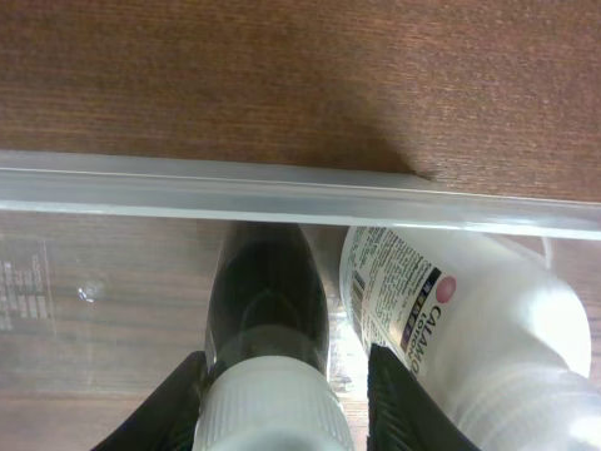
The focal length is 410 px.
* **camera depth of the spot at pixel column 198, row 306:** 18 cm
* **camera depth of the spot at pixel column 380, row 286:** 13 cm
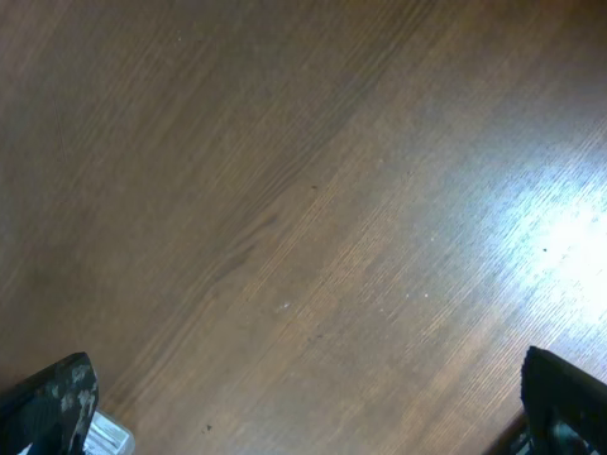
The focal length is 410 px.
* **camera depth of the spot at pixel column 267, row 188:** 39 cm
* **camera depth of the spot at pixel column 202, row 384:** 42 cm
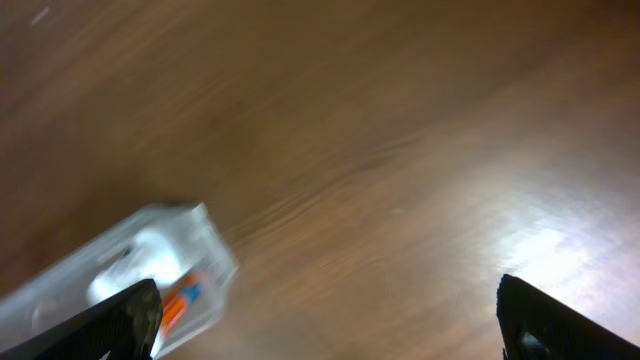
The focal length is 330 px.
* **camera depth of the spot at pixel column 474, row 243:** 40 cm
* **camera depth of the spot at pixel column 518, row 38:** 37 cm
